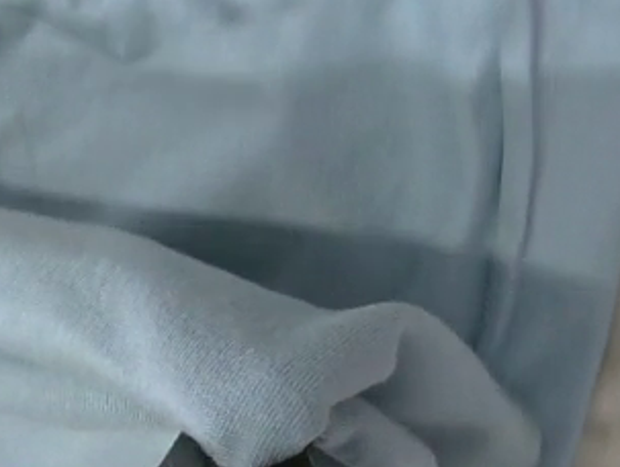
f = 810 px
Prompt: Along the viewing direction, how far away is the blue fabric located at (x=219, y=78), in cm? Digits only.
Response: 25

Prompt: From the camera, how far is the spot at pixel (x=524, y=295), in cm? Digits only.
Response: 22

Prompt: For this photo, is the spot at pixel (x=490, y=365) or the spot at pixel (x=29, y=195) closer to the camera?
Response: spot at pixel (x=490, y=365)

